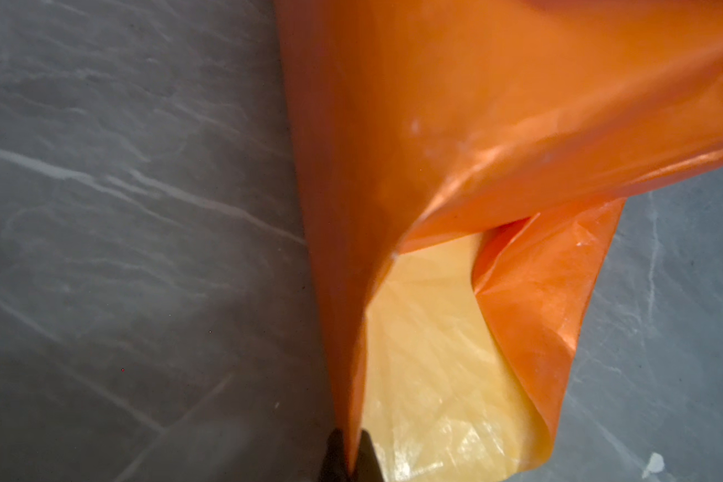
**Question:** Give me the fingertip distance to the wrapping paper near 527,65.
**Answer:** Estimated at 8.9 cm.

